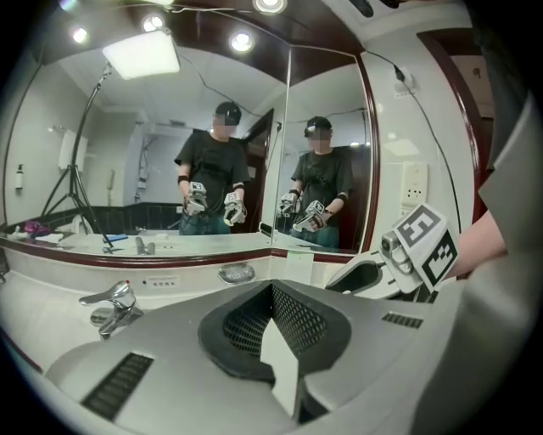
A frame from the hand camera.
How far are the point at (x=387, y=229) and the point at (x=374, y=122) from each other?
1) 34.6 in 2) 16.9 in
2)
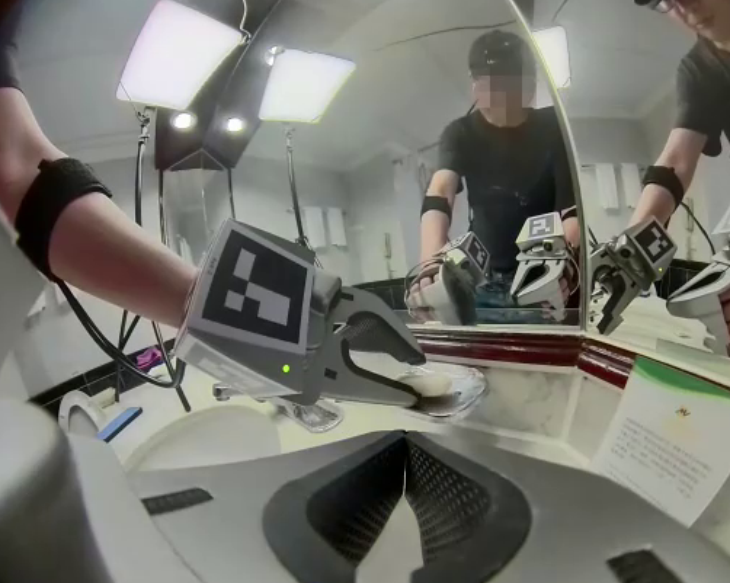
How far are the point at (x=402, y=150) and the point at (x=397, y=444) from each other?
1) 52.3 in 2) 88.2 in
2)
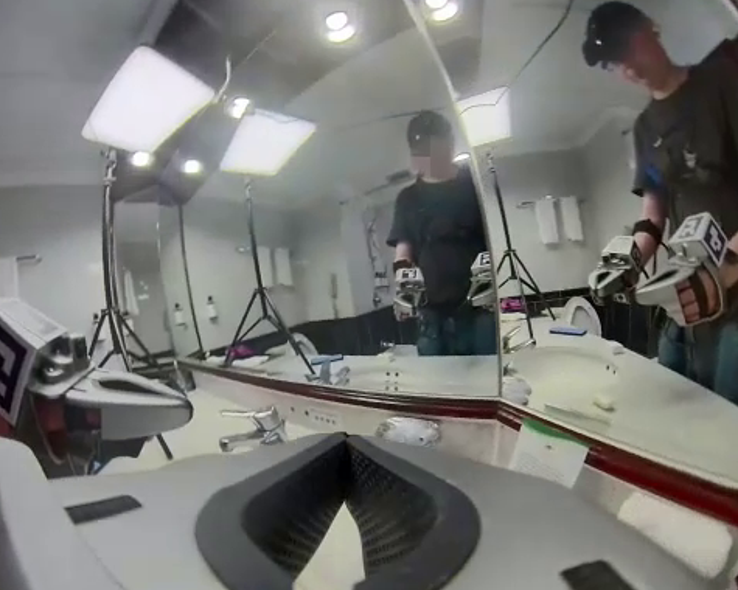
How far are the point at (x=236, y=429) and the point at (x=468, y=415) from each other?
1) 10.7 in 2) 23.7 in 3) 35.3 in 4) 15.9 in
2)
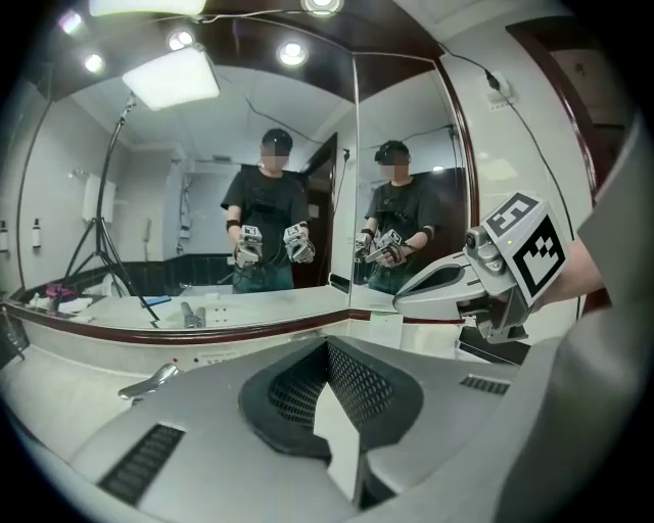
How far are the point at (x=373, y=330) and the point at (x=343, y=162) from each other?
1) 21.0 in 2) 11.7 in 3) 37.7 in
3)
